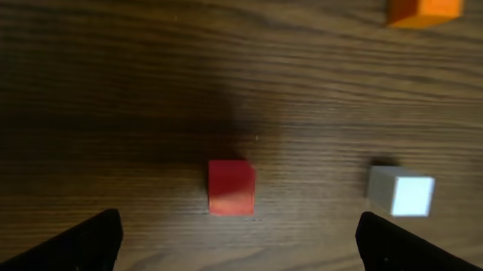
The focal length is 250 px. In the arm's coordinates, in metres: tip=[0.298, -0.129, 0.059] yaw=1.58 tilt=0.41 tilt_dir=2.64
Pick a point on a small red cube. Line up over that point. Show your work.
Small red cube: at (232, 187)
Where the gripper would land: (226, 190)
Gap right in the picture ≈ 0.003 m
Gap up in the picture ≈ 0.002 m
Picture right, in the arm's axes = (cos(yaw), sin(yaw)) = (cos(1.58), sin(1.58)) = (-0.009, 1.000)
Picture up, in the arm's axes = (-sin(yaw), cos(yaw)) = (-1.000, -0.009)
Move = gap right · picture right + gap up · picture up = 0.003 · (-0.009, 1.000) + 0.002 · (-1.000, -0.009) = (-0.002, 0.003) m
New position = tip + move = (0.298, -0.129) + (-0.002, 0.003) = (0.296, -0.126) m
Length of the move = √((-0.002)² + 0.003²) = 0.004 m
Lined up already (within 0.02 m)? 0.004 < 0.02, so yes
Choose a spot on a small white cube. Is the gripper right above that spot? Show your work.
Small white cube: at (400, 191)
Where the gripper would land: (226, 190)
Gap right in the picture ≈ 0.111 m
Gap up in the picture ≈ -0.006 m
Picture right, in the arm's axes = (cos(yaw), sin(yaw)) = (cos(1.58), sin(1.58)) = (-0.009, 1.000)
Picture up, in the arm's axes = (-sin(yaw), cos(yaw)) = (-1.000, -0.009)
Move = gap right · picture right + gap up · picture up = 0.111 · (-0.009, 1.000) + (-0.006) · (-1.000, -0.009) = (0.005, 0.111) m
New position = tip + move = (0.298, -0.129) + (0.005, 0.111) = (0.303, -0.018) m
Length of the move = √(0.005² + 0.111²) = 0.111 m
Lined up (within 0.02 m)? 0.111 ≥ 0.02, so no
